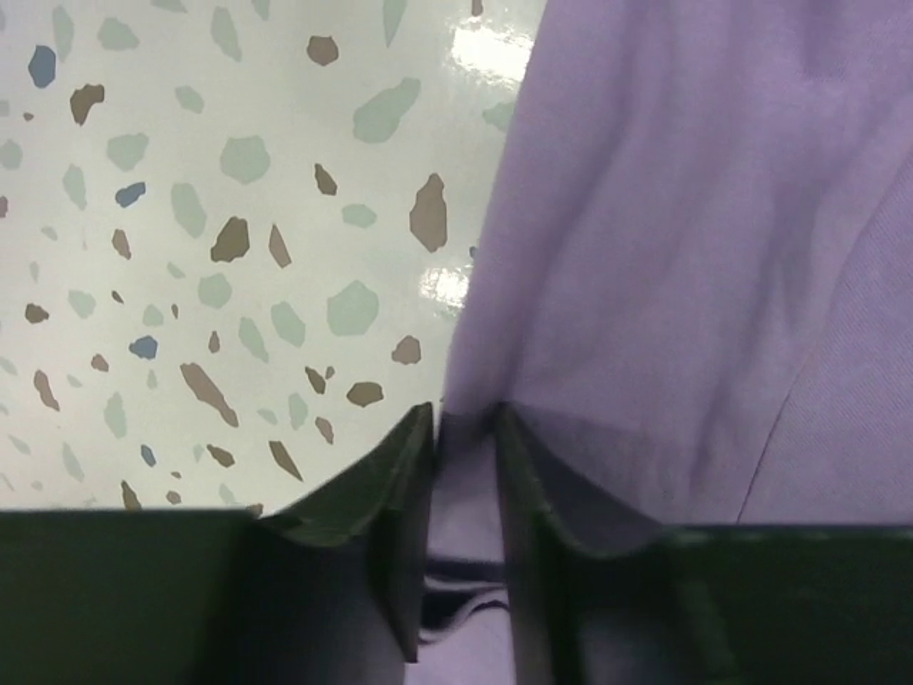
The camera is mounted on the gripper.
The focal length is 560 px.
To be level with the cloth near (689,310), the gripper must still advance 12 mm.
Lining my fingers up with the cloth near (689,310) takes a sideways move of 55 mm right.
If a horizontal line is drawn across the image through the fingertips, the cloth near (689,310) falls above it.
